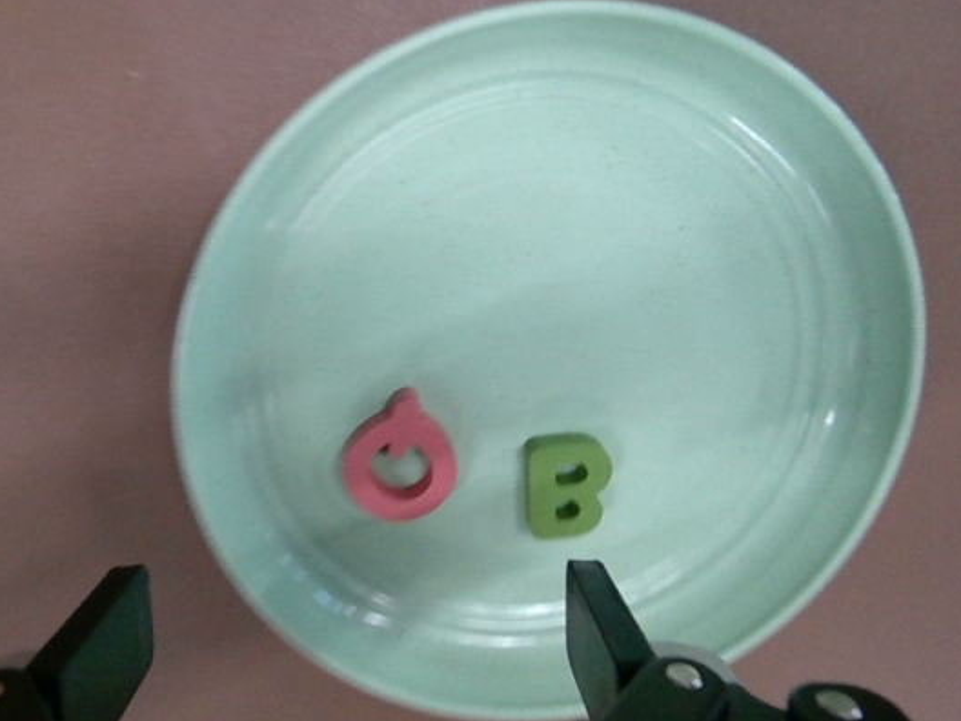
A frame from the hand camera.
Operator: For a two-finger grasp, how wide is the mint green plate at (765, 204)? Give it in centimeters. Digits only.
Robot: 19.6
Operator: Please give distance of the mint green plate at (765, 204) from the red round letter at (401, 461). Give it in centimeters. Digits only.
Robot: 12.5
